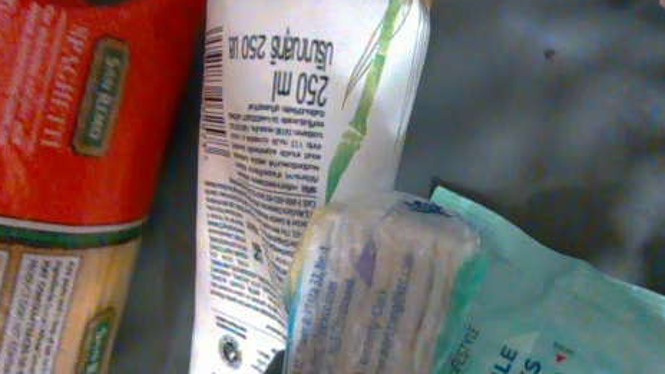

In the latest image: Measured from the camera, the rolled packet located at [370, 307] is 0.061 meters away.
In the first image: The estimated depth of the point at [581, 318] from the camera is 0.100 meters.
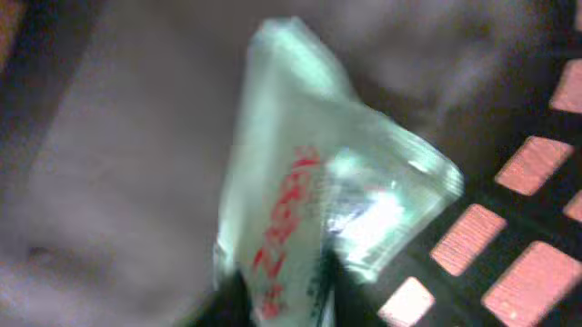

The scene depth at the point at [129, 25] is 0.084 meters.
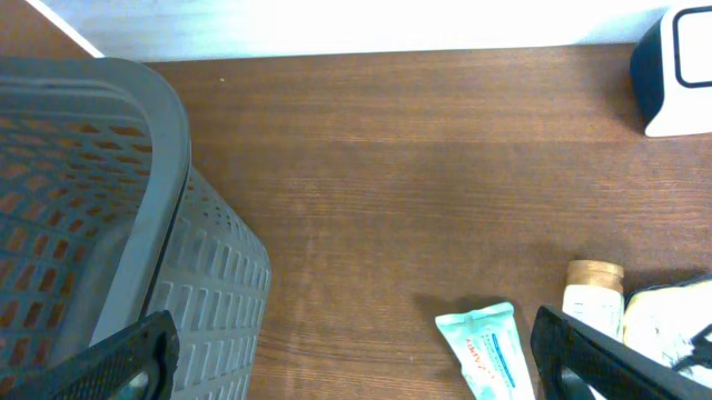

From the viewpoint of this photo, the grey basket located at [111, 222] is 0.457 meters away.
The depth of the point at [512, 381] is 0.346 meters.
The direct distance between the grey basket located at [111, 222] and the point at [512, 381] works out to 0.498 meters.
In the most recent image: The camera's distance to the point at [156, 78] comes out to 0.200 meters.
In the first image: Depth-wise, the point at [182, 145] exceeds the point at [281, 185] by 0.043 meters.
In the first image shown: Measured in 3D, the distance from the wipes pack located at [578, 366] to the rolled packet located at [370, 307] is 0.062 meters.
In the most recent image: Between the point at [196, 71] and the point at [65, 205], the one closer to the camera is the point at [65, 205].
